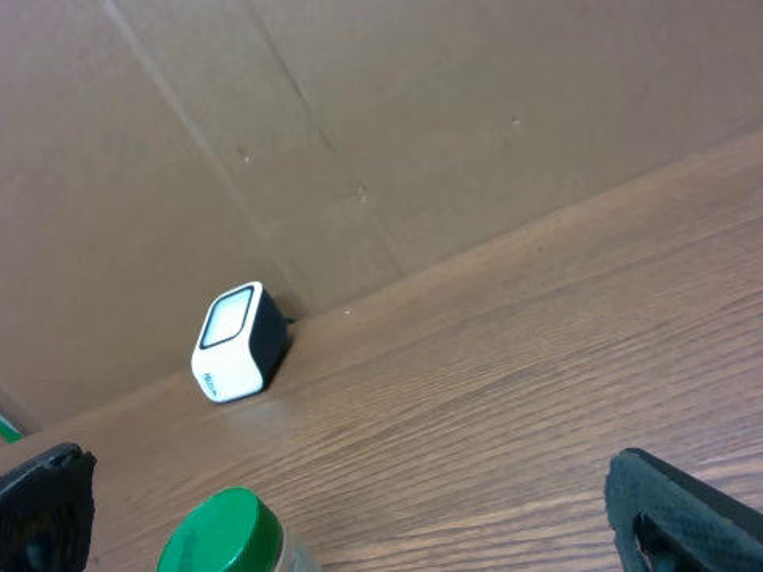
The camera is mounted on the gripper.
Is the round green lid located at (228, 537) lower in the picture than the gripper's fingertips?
Yes
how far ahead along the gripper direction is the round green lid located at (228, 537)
0.118 meters
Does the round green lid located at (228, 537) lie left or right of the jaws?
Left
